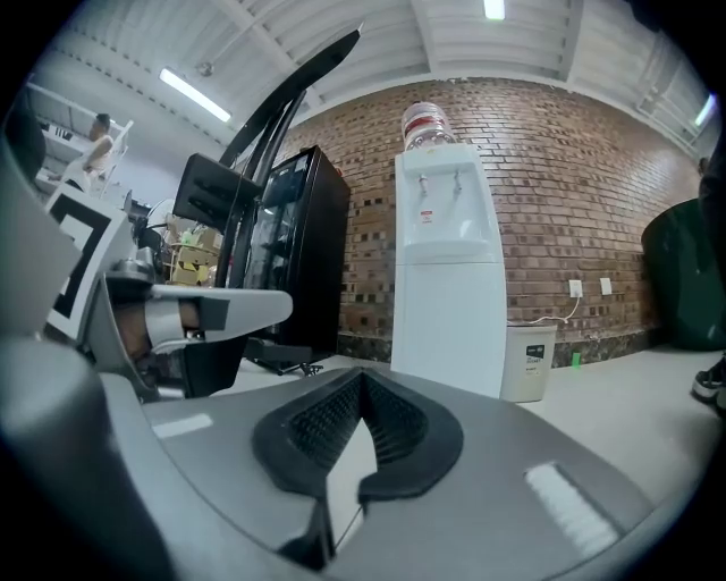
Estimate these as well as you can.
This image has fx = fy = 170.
Question: Between the spot at (462,198) and the spot at (365,297), how much farther out is the latter (meters)?
Answer: approximately 0.464 meters

Question: Which object has the greater depth, the spot at (321,177) or the spot at (245,322)?
Answer: the spot at (321,177)

Question: distance camera the spot at (370,233)
[meters]
Answer: approximately 0.972 meters

Question: how far away is the spot at (403,368) from the camera in this shot
[meters]
Answer: approximately 0.433 meters

